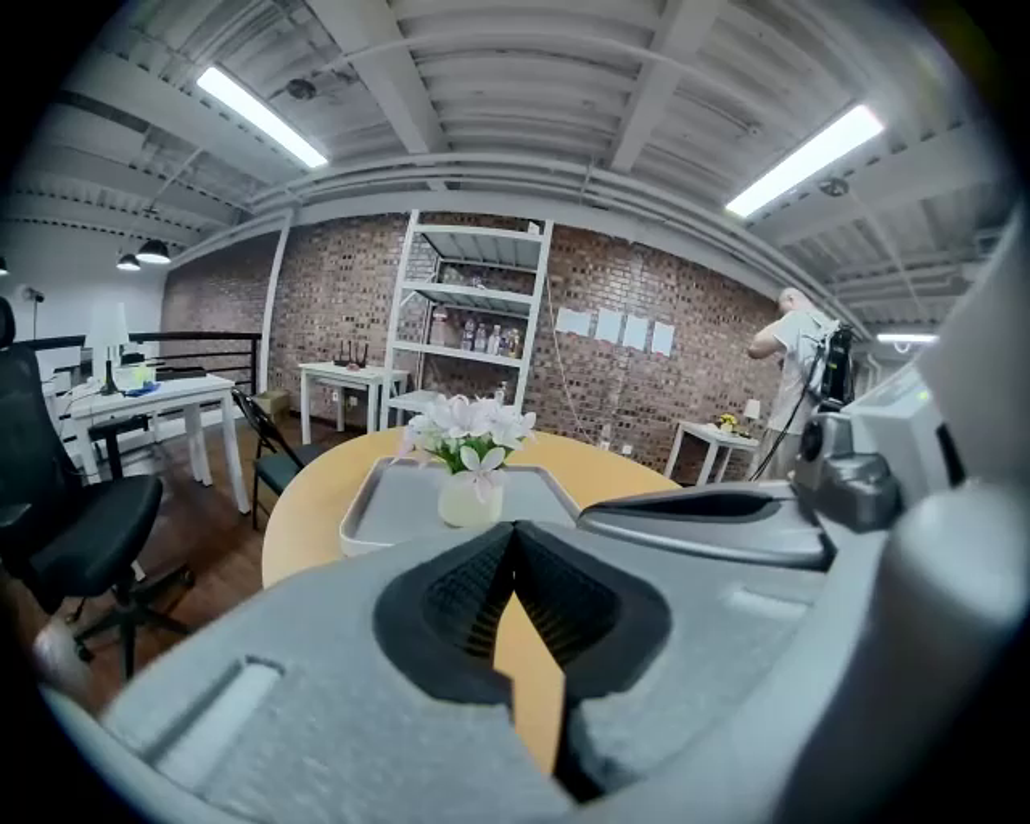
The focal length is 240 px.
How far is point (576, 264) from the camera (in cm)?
204.3
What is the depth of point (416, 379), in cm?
227.9
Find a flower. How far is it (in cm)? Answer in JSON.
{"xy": [485, 477], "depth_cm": 30.6}
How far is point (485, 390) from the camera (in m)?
2.288
